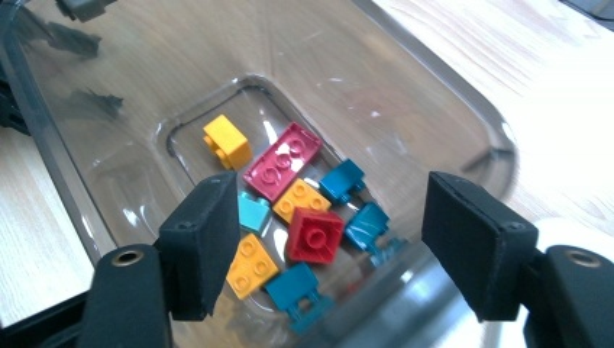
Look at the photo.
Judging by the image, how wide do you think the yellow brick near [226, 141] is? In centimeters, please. Close to 2.4 cm.
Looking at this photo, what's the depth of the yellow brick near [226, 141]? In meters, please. Estimated at 0.233 m.
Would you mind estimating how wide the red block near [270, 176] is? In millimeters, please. Best guess: 30 mm.
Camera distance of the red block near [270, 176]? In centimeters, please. About 24.4 cm.
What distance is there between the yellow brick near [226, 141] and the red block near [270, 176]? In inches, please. My estimate is 1.6 in.
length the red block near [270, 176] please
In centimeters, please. Best guess, 6.2 cm.
